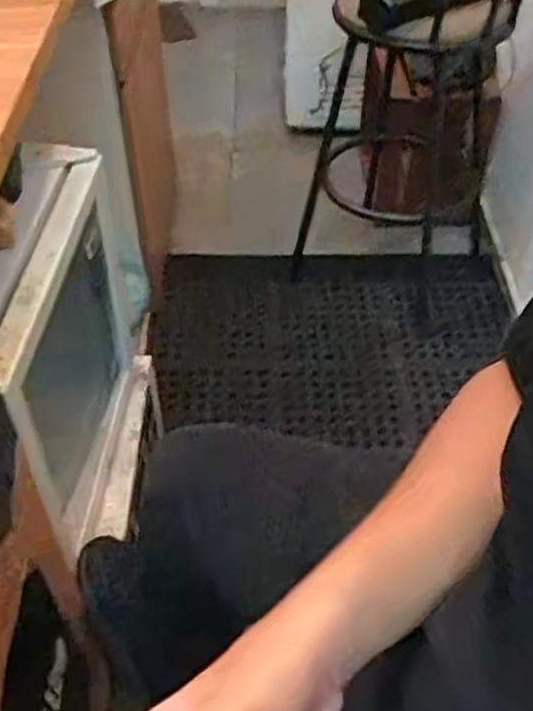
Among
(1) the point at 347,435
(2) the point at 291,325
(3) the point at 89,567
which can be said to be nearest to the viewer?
(3) the point at 89,567

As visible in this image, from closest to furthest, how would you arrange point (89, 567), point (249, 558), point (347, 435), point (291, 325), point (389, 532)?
point (389, 532) → point (89, 567) → point (249, 558) → point (347, 435) → point (291, 325)

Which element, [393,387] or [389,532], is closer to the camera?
[389,532]

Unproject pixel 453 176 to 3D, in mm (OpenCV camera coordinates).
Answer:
(473, -451, 1903)

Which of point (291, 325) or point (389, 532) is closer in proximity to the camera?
point (389, 532)

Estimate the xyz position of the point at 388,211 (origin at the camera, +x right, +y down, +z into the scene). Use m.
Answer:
(0.310, -0.366, 1.925)

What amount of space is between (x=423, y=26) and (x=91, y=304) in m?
0.925

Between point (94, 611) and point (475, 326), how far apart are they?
1.132 m

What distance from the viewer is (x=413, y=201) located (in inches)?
75.63

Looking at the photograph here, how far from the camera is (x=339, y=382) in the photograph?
1.780m

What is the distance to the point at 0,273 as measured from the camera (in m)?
0.889

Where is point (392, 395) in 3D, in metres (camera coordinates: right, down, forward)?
(0.285, 0.091, 1.726)

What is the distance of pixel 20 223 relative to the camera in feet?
3.129

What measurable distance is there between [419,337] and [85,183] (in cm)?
106.2

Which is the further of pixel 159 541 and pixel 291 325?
pixel 291 325

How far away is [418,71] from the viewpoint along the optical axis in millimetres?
1715

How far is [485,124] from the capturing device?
186.2cm

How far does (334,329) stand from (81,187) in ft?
3.176

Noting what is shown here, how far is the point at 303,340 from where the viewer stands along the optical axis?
6.097 ft

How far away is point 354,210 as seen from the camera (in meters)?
1.899

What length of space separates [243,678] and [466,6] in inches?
52.40

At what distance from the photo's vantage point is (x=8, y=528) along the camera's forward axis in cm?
84.2

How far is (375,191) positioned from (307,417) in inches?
23.67
